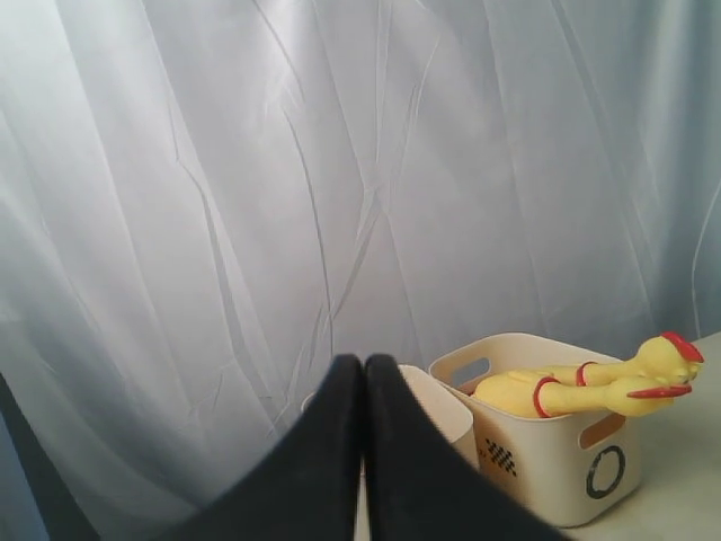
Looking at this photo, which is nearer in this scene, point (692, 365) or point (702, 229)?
point (692, 365)

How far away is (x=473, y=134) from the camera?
3.194ft

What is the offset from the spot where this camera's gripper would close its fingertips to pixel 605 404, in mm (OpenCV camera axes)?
(234, 120, 416)

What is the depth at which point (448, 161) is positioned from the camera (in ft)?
3.179

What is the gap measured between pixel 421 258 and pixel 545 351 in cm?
26.5

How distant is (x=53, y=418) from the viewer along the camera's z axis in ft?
3.163

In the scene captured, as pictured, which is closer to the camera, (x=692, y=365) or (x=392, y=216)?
(x=692, y=365)

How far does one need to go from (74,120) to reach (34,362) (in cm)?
40.9

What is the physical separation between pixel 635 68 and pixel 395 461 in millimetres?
1128

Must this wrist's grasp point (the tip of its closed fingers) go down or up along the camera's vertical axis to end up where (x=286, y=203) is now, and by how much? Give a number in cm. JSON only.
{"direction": "up", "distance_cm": 10.0}

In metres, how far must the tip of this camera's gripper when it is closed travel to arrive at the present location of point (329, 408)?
0.029

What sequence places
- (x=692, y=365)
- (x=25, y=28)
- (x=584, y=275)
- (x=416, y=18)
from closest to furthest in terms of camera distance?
(x=692, y=365)
(x=25, y=28)
(x=416, y=18)
(x=584, y=275)

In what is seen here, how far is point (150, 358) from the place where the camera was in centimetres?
90.7

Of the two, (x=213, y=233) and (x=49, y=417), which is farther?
(x=49, y=417)

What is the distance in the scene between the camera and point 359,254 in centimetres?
95.1

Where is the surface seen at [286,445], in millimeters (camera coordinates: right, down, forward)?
(-10, 29, 81)

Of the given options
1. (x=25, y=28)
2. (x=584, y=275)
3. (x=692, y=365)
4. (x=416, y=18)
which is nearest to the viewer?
(x=692, y=365)

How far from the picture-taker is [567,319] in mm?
1074

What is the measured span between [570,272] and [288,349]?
54.9cm

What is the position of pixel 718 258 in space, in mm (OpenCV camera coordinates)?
(725, 27, 1132)

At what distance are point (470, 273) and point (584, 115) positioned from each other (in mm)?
354

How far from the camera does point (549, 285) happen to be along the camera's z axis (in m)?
1.053

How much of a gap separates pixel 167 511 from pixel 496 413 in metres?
0.747

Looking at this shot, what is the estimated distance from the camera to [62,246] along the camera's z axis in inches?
33.53

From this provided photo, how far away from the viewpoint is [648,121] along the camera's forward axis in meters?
1.048

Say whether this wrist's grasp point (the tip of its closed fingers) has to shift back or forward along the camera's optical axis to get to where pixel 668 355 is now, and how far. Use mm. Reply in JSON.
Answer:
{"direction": "forward", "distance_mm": 420}

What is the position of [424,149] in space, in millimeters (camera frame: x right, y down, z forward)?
(112, -165, 955)
